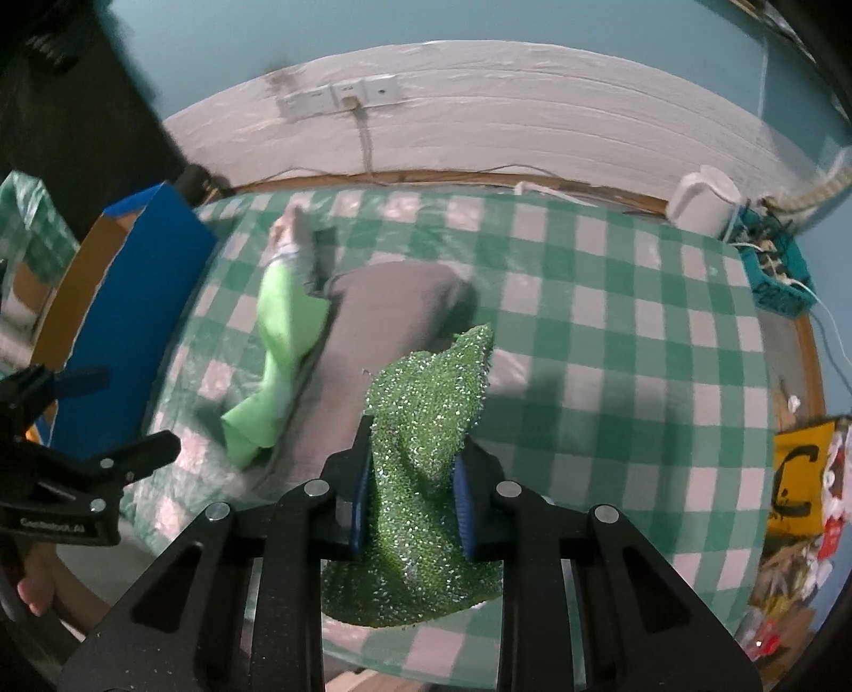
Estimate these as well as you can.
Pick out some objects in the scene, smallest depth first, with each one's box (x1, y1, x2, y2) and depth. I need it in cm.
- light green cloth: [222, 260, 330, 469]; 22.6 cm
- white power outlet: [363, 75, 404, 106]; 61.7 cm
- white power outlet: [331, 79, 367, 110]; 62.0 cm
- white power outlet: [300, 85, 338, 118]; 66.0 cm

